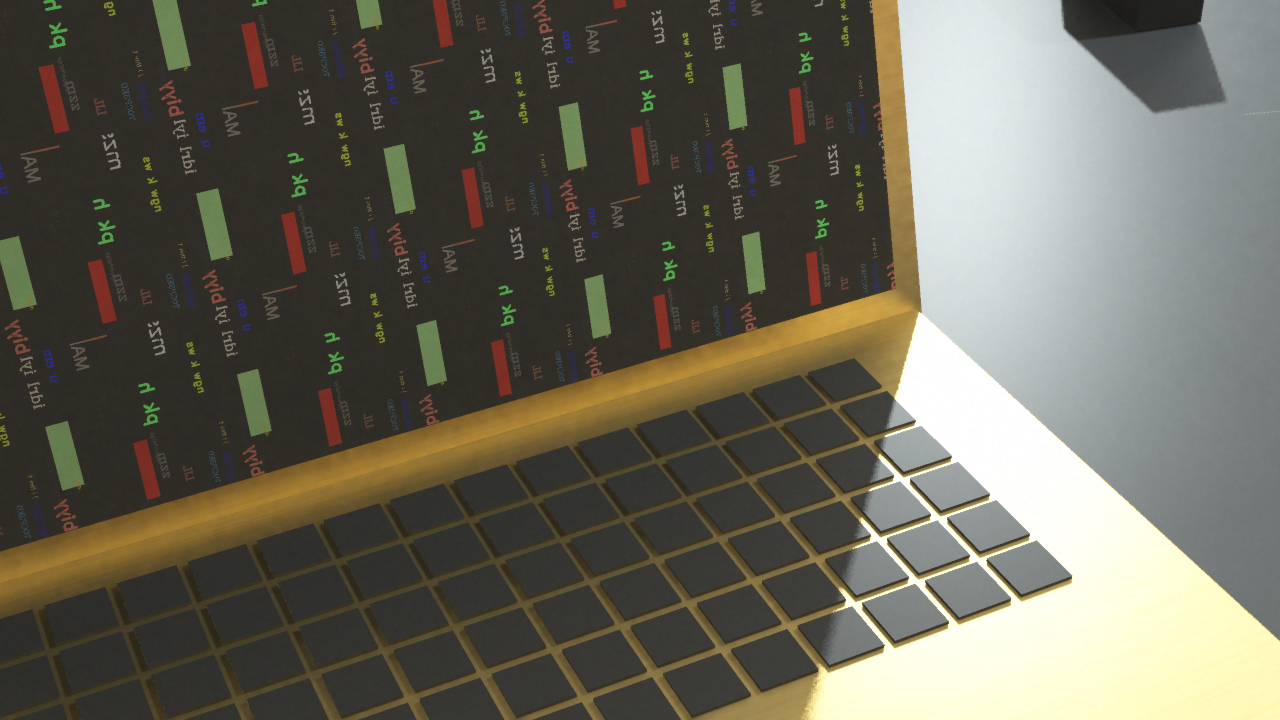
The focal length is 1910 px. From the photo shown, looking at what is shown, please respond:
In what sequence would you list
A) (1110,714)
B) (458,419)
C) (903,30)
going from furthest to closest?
(903,30) → (458,419) → (1110,714)

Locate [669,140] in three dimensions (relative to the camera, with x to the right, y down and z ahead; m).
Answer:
(0.008, -0.063, 0.549)

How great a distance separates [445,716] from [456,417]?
11.1 centimetres

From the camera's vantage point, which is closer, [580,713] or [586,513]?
[580,713]

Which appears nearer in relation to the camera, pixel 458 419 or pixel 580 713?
pixel 580 713

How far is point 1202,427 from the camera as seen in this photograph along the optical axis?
570 millimetres

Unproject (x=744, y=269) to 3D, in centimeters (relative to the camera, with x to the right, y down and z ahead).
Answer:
(3.1, -2.7, 57.3)

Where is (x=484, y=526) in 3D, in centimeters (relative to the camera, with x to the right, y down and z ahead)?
(-4.2, 4.5, 52.0)

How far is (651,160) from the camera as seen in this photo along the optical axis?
1.801ft

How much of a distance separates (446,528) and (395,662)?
52mm

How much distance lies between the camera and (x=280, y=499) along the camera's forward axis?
53.3 cm

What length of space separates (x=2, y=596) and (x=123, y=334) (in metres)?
0.076

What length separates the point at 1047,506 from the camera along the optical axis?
523 millimetres

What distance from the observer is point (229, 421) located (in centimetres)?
51.9

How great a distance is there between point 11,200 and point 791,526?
0.720ft

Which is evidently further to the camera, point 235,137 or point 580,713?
point 235,137

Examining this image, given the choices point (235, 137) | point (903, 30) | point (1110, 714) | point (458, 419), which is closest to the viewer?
point (1110, 714)

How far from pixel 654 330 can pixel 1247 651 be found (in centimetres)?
19.1

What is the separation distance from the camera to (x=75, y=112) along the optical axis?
47.8 cm

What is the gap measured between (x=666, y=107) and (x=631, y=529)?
122 millimetres

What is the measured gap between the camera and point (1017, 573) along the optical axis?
499 mm

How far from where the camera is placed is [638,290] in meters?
0.560

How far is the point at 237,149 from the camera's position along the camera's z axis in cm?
49.8
